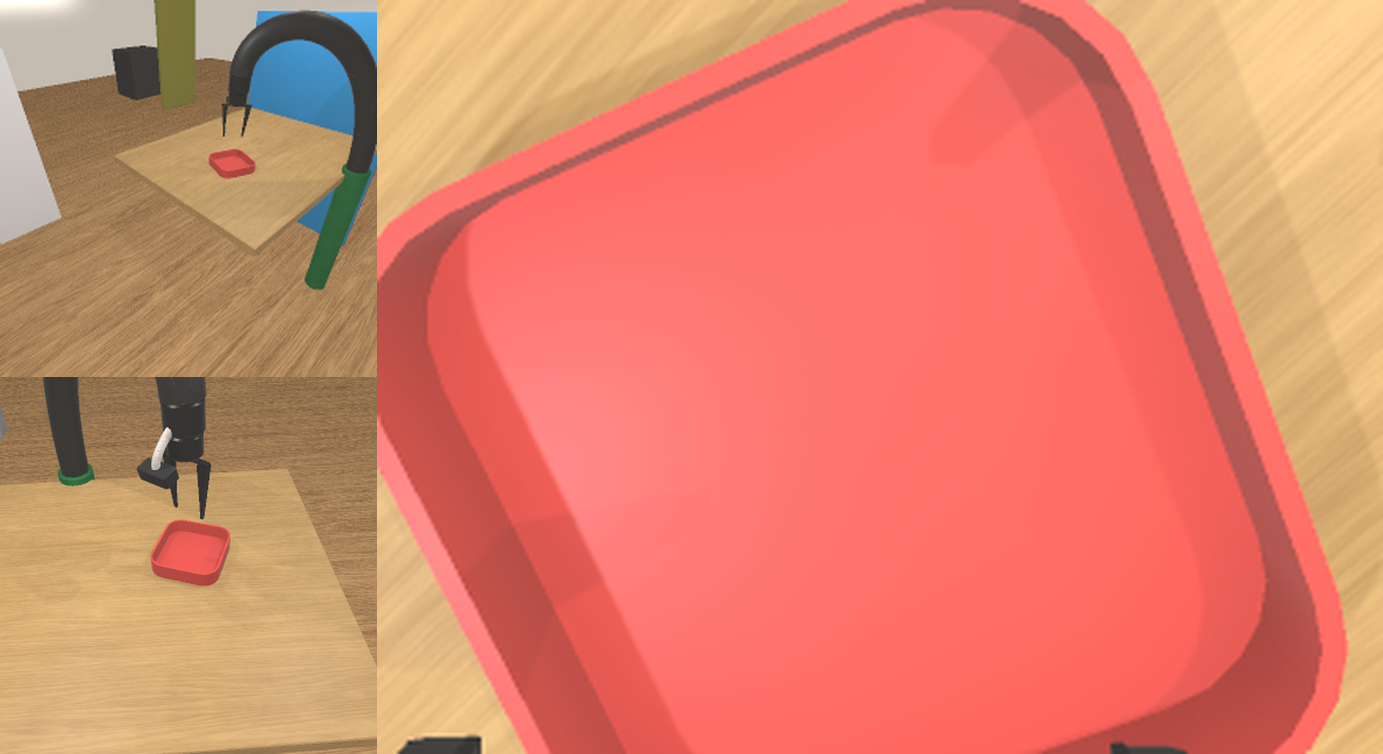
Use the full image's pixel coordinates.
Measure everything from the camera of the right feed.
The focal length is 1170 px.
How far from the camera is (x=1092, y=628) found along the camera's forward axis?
227 millimetres

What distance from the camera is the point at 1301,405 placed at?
221mm

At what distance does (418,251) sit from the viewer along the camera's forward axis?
0.192m

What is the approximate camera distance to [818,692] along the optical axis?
0.230m

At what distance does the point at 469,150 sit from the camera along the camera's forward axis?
0.209 metres

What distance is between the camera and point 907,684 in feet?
0.755

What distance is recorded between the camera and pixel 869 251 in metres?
0.211
